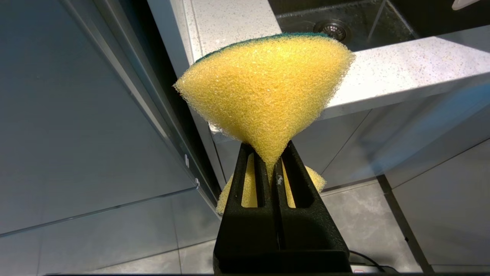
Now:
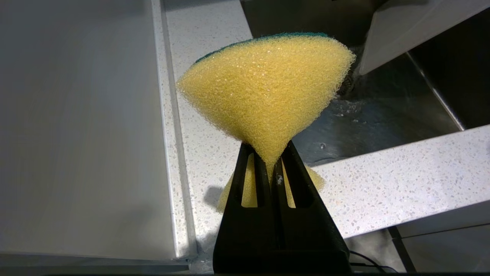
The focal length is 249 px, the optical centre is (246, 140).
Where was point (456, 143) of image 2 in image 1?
[422, 45]
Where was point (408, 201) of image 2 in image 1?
[381, 82]
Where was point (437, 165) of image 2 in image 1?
[406, 59]
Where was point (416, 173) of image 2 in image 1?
[389, 64]
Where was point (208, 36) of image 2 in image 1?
out of view
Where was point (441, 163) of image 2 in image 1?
[409, 59]
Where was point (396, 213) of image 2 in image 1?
[371, 90]
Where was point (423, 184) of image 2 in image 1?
[394, 71]
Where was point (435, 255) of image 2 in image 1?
[419, 194]
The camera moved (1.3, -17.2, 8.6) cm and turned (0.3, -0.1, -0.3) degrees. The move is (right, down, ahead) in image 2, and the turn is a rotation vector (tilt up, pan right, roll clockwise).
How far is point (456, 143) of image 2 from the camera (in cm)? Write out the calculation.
Same point in image 1: (422, 45)
Lens distortion: small
Without the rotation = (422, 45) rotated by (-0.3, 0.1, 0.3) degrees = (423, 47)
Shift in y = 47 − 143 = -96 px
Pixels from centre = 47 − 140 = -93 px
Depth = (focal length × move down − pixels from centre × move ahead) / shift = (249 × (-17.2) − (-93) × 8.6) / (-96) = (-4282.8 − (-799.8)) / (-96) = -3483 / (-96) = 36.3 cm
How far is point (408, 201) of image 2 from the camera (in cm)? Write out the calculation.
Same point in image 1: (381, 82)
Lens distortion: small
Without the rotation = (381, 82) rotated by (-0.3, 0.1, 0.3) degrees = (382, 84)
Shift in y = 84 − 201 = -117 px
Pixels from centre = 84 − 140 = -56 px
Depth = (focal length × move down − pixels from centre × move ahead) / shift = (249 × (-17.2) − (-56) × 8.6) / (-117) = (-4282.8 − (-481.6)) / (-117) = -3801.2 / (-117) = 32.5 cm
